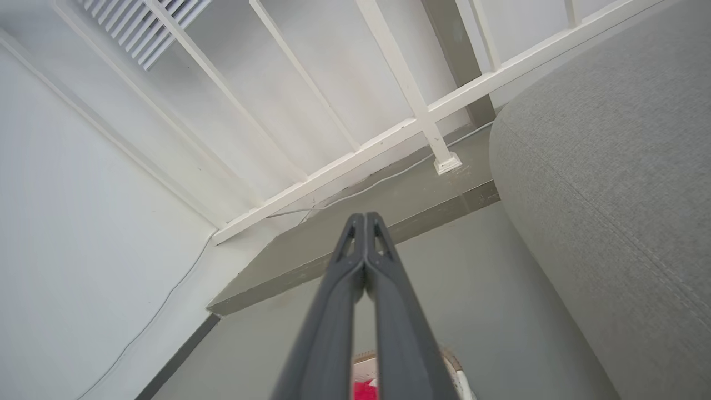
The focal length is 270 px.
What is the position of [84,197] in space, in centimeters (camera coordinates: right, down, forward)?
(-79.0, -0.9, 76.3)

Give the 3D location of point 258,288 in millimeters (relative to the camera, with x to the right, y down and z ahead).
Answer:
(-332, 303, 929)

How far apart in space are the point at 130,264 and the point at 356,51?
98.5 cm

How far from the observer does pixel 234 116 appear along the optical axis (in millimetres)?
968

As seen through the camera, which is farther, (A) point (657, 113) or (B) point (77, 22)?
(B) point (77, 22)

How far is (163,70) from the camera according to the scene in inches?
34.52

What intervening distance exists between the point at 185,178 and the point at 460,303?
2.970 ft

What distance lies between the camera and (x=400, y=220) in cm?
73.5

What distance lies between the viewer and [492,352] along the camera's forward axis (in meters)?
0.458

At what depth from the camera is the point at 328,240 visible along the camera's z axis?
0.866 metres

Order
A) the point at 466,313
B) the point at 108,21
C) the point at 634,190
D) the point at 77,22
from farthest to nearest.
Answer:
the point at 108,21
the point at 77,22
the point at 466,313
the point at 634,190

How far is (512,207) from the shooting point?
0.394m

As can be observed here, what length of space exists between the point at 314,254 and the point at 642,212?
30.19 inches

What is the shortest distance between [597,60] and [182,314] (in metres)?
1.258

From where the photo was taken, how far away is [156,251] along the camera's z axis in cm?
88.8

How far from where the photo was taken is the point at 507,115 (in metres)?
0.383

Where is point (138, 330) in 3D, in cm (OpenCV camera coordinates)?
(-72.9, 43.7, 88.9)

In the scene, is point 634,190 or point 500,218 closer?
point 634,190

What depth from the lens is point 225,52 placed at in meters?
0.850

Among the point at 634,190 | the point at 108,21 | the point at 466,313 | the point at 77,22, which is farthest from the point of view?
the point at 108,21

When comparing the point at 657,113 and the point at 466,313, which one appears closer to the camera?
the point at 657,113

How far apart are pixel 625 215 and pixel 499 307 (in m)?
0.362

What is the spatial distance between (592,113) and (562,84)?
0.269 feet
